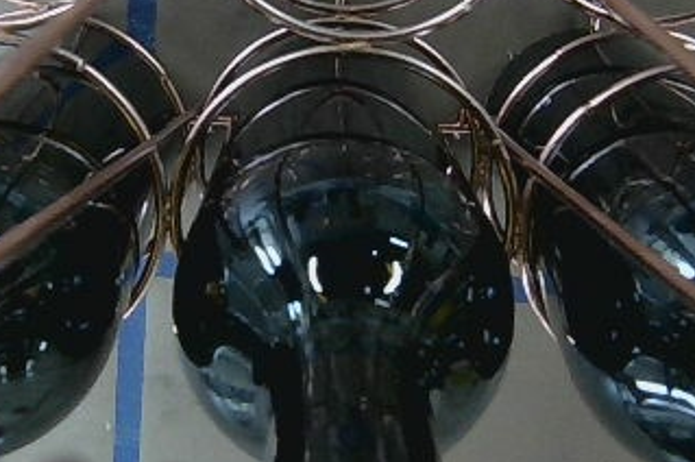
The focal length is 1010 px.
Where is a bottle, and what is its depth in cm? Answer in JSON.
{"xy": [343, 306], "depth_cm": 18.3}
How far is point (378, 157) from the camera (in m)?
0.207
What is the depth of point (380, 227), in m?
0.192
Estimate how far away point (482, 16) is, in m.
0.348
